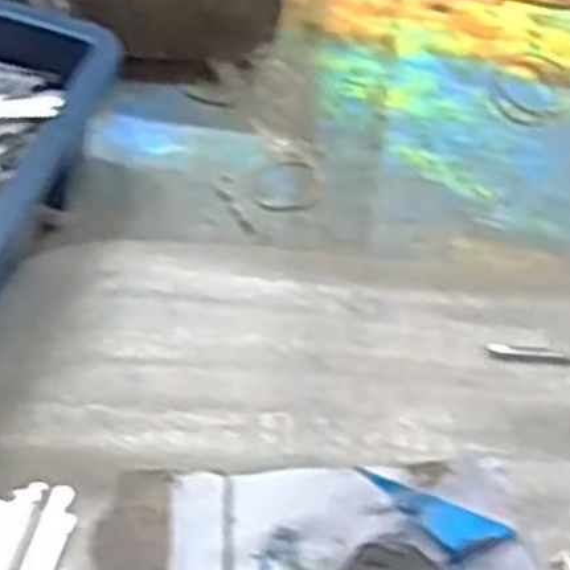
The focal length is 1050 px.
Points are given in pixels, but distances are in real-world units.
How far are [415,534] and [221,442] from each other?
100mm

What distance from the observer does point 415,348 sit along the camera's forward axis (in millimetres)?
511

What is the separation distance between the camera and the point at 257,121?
1.944ft

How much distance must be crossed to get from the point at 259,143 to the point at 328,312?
12.4 centimetres

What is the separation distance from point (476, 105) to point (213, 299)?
220 mm

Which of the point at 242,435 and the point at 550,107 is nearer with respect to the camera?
the point at 242,435

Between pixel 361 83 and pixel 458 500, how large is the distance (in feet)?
0.961

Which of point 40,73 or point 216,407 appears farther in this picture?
point 40,73

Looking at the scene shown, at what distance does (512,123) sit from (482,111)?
0.75 inches

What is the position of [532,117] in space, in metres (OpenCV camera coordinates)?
(0.146, -0.099, 0.624)

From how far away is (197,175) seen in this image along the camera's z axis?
0.571 m

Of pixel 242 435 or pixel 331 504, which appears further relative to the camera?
pixel 242 435

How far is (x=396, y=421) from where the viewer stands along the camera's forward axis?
482 mm

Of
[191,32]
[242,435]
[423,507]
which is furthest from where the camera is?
[191,32]

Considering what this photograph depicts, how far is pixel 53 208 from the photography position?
54.3 centimetres

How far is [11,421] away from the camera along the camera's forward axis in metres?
0.456

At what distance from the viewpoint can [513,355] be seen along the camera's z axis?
516 mm

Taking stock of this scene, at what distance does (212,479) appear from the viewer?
0.417m

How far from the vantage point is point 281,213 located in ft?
1.845

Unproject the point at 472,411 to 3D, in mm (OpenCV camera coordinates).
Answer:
(87, 59, 491)

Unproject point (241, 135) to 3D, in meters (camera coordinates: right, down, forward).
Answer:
(-0.024, -0.084, 0.588)

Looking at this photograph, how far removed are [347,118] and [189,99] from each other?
3.58 inches

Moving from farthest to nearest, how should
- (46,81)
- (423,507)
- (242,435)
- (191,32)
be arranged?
(191,32) → (46,81) → (242,435) → (423,507)
